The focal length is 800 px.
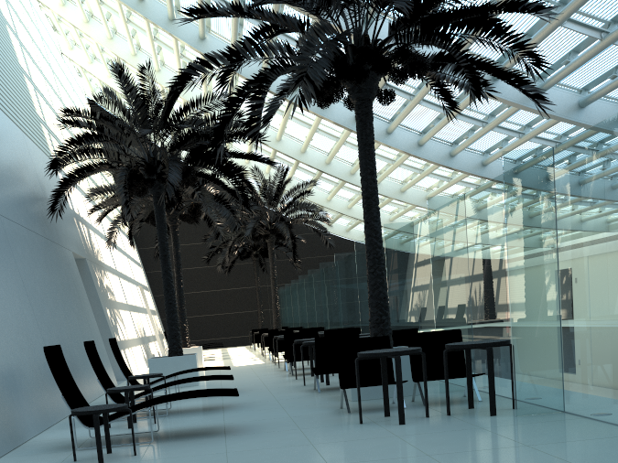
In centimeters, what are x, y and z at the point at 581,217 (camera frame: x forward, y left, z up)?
(785, -252, 10)

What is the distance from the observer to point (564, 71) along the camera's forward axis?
54.6 ft

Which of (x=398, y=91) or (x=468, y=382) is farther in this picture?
(x=398, y=91)

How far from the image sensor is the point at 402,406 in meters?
8.25

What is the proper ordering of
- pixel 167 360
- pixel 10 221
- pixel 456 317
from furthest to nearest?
pixel 167 360
pixel 10 221
pixel 456 317

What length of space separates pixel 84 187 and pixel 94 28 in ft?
20.3

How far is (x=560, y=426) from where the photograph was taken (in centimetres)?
731

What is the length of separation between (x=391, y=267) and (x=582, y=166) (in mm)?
6324

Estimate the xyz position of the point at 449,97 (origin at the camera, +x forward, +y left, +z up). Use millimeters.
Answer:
(13524, -2177, 2008)

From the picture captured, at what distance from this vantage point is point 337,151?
27777mm

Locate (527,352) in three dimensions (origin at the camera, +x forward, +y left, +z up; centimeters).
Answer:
(823, -222, -123)

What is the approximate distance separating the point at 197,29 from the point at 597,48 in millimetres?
11751

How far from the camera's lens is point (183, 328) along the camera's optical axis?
22471 mm

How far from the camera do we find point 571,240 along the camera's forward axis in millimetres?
8062

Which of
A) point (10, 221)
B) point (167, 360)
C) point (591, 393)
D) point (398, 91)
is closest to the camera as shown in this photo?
point (591, 393)

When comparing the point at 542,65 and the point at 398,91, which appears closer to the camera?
the point at 542,65

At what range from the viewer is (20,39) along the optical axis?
22887 millimetres

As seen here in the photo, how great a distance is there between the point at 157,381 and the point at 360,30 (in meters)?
6.45

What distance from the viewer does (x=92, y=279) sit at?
20480mm

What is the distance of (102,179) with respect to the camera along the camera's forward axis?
3399 centimetres

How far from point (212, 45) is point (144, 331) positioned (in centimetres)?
1103

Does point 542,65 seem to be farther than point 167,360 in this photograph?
No

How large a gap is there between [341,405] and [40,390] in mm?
4307
